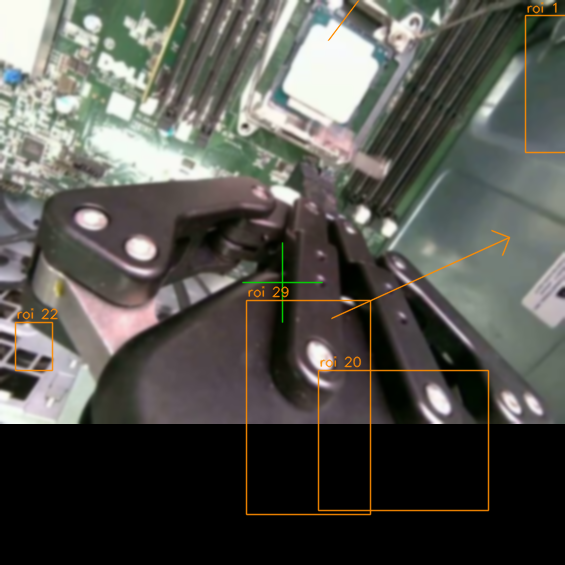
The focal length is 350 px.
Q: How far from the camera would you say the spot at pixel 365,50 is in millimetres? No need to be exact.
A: ~187mm
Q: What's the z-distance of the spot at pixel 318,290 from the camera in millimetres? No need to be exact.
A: ~79mm
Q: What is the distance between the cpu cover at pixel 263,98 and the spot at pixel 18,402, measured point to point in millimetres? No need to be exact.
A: ~198mm
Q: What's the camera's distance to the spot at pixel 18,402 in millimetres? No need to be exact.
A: ~170mm
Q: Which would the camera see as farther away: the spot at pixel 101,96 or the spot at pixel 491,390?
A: the spot at pixel 101,96
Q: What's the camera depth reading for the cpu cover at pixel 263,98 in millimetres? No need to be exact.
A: ~195mm
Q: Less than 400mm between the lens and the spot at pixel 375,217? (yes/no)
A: yes
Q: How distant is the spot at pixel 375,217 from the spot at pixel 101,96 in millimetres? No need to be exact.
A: ~172mm
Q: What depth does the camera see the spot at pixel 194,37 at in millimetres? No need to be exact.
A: ~180mm
